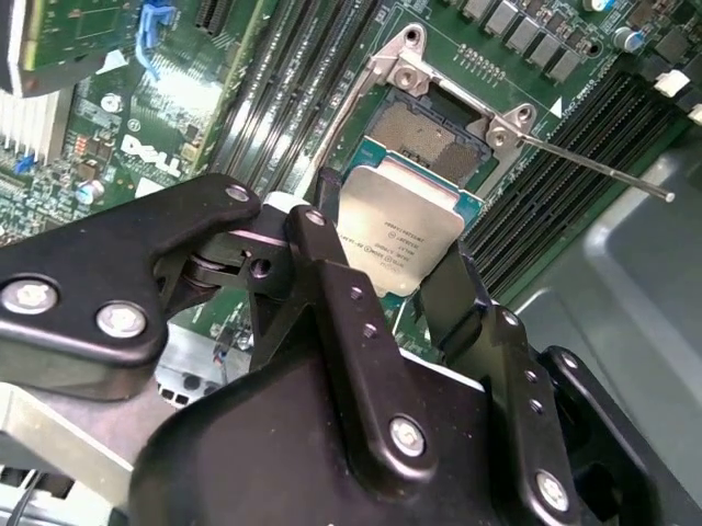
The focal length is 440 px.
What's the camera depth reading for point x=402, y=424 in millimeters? 64
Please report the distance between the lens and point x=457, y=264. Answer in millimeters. 142
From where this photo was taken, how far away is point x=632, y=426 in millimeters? 100
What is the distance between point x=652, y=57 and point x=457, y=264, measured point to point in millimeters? 99
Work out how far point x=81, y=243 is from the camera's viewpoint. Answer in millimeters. 69
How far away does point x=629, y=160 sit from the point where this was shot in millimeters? 183
